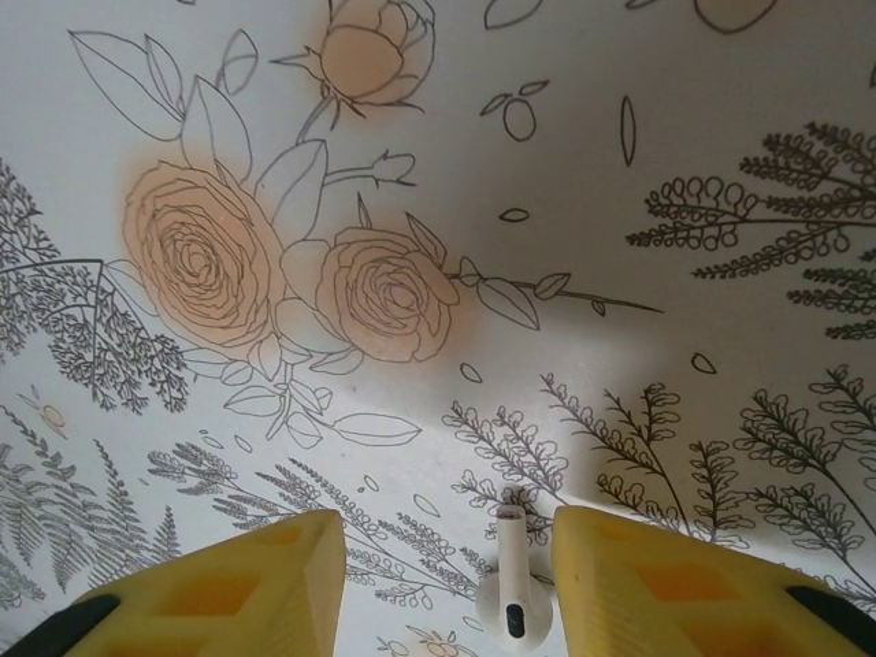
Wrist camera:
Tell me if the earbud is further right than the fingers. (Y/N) Y
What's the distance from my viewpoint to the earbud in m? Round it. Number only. 0.10
